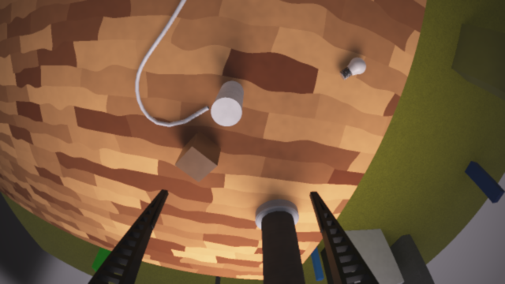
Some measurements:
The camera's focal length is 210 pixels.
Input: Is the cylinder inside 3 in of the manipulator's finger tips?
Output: No
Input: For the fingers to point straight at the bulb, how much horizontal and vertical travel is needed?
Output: 5.8 in to the right and 2.7 in up
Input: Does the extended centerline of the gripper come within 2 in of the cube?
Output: No
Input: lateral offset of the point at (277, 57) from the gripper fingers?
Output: 1.7 in to the right
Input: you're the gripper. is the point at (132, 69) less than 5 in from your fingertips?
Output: No
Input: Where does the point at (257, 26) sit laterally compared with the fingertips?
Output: 0.7 in to the right
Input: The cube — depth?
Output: 11.0 in
